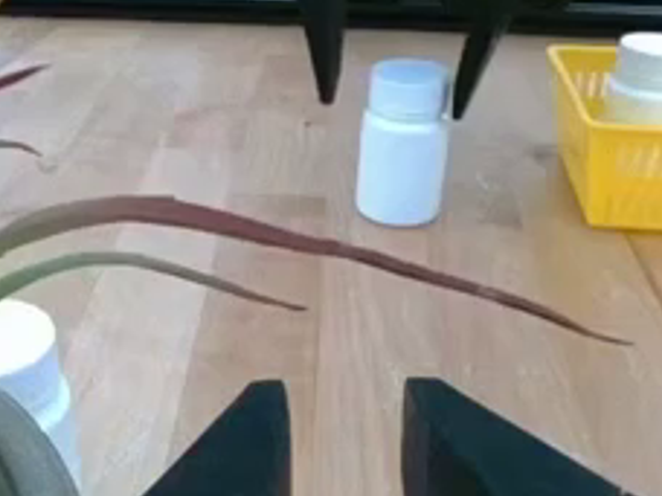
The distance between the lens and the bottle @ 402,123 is 42.4 cm.
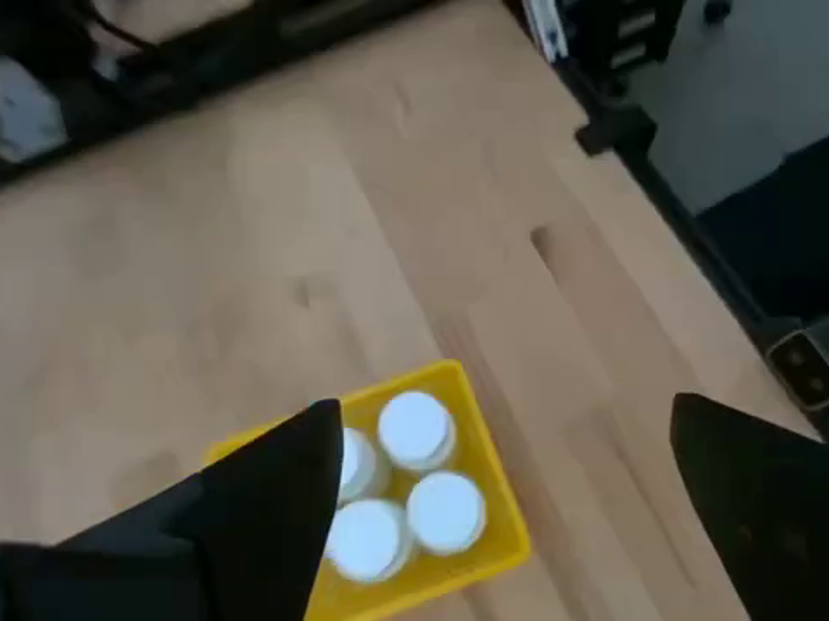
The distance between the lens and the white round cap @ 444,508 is 27.4 cm.
